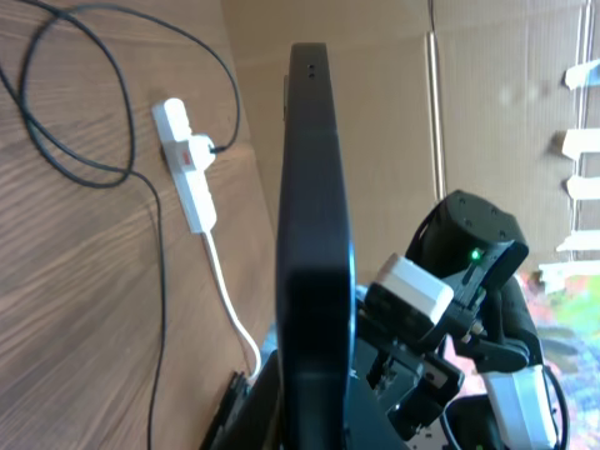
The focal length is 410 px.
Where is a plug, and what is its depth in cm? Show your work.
Pixel: (188, 148)
Edges: (173, 97), (212, 226)
Apparent span = √((212 − 173)² + (226 − 97)²) = 135 px
Real span ≈ 20.8 cm
Distance = focal length × real span ÷ apparent span = 410 × 20.8 ÷ 135 = 63.2 cm
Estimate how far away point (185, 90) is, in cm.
68.6
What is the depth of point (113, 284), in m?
0.47
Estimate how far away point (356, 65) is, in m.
0.90
